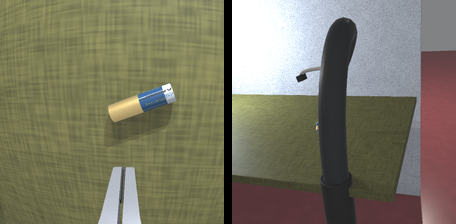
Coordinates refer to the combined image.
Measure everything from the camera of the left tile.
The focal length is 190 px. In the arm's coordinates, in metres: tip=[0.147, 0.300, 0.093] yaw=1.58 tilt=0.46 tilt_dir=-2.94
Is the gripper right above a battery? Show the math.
Battery: at (141, 102)
Where the gripper would land: (138, 123)
Error right in the picture ≈ 0.004 m
Error up in the picture ≈ 0.027 m
Picture right, in the arm's axes = (cos(yaw), sin(yaw)) = (cos(1.58), sin(1.58)) = (-0.009, 1.000)
Picture up, in the arm's axes = (-sin(yaw), cos(yaw)) = (-1.000, -0.009)
Move = error right * picture right + error up * picture up = 0.004 * (-0.009, 1.000) + 0.027 * (-1.000, -0.009) = (-0.027, 0.004) m
New position = tip + move = (0.147, 0.300) + (-0.027, 0.004) = (0.120, 0.304) m
Length of the move = sqrt((-0.027)^2 + 0.004^2) = 0.027 m
Lined up (within 0.02 m)? 0.027 >= 0.02, so no
